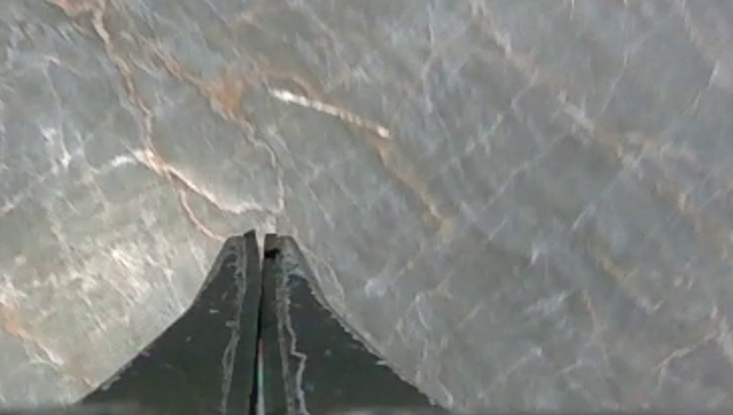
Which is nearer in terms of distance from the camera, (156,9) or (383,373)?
(383,373)

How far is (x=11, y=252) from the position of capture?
0.215 m

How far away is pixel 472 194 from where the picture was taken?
23.1 centimetres

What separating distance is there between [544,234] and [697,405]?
54 millimetres

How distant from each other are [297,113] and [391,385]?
0.154m

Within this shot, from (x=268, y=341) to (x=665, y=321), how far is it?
0.503 feet

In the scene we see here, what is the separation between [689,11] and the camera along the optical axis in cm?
25.2

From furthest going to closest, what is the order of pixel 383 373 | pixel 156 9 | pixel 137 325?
pixel 156 9
pixel 137 325
pixel 383 373

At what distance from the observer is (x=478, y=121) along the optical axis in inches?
9.32

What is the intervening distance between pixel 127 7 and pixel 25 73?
3.4cm

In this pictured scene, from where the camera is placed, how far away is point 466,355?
0.219 metres

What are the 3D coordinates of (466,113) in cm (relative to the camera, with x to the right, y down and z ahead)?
(2.6, -2.5, 23.7)

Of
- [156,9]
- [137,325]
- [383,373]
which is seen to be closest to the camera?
[383,373]

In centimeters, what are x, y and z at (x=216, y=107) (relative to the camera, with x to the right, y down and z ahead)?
(-4.1, -2.7, 23.1)

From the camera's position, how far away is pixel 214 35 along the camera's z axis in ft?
0.777

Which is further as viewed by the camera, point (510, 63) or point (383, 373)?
point (510, 63)

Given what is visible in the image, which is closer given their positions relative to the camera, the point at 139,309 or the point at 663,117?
the point at 139,309

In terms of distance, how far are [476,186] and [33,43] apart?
0.416 feet

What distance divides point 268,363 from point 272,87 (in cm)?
15.0

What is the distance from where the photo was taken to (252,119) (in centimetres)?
23.1

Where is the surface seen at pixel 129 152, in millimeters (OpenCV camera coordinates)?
(-63, -15, 225)

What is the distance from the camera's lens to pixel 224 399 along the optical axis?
80 millimetres

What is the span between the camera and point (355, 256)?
0.224 m
